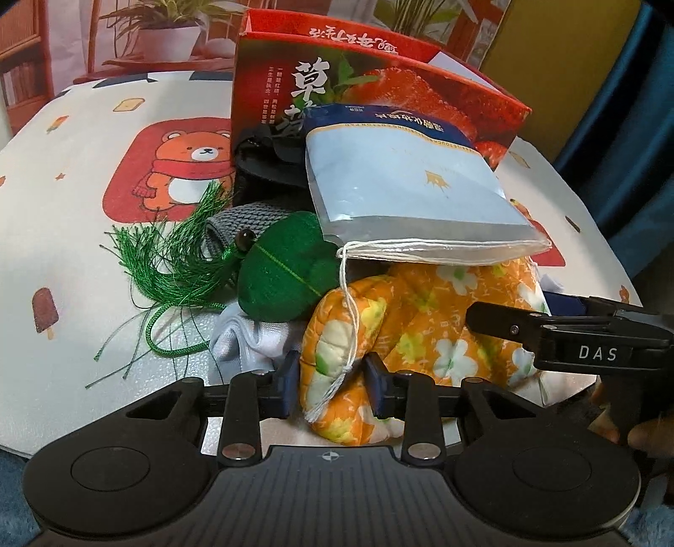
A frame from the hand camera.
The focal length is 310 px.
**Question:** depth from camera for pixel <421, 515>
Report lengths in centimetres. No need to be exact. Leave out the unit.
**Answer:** 4

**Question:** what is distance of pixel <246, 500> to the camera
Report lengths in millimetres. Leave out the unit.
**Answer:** 45

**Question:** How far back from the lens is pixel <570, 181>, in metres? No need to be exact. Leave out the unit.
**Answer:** 0.59

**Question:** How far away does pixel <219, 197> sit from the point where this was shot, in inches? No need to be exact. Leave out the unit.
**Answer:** 9

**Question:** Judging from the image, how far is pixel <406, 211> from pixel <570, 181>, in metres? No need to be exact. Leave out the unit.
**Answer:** 0.75

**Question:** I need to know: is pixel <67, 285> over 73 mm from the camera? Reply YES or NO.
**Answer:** YES

